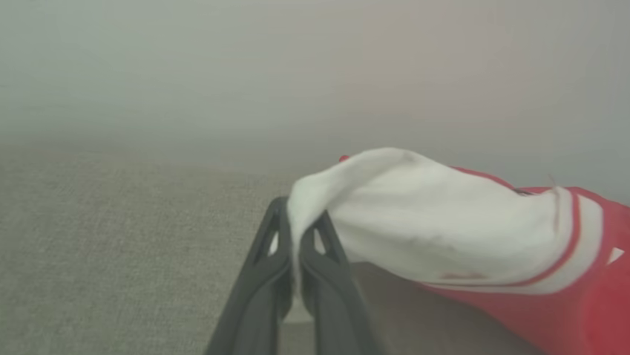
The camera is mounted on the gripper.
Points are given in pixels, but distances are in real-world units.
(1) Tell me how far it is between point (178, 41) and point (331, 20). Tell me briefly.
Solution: Estimated: 173 mm.
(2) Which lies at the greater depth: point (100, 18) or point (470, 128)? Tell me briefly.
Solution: Point (470, 128).
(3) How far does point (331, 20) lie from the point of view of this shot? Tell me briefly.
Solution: Roughly 389 mm.
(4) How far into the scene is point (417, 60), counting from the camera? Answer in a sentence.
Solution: Its depth is about 413 mm.
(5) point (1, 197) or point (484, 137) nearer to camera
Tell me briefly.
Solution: Point (1, 197), by the look of it.
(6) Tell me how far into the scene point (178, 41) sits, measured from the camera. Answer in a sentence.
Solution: Its depth is about 408 mm.
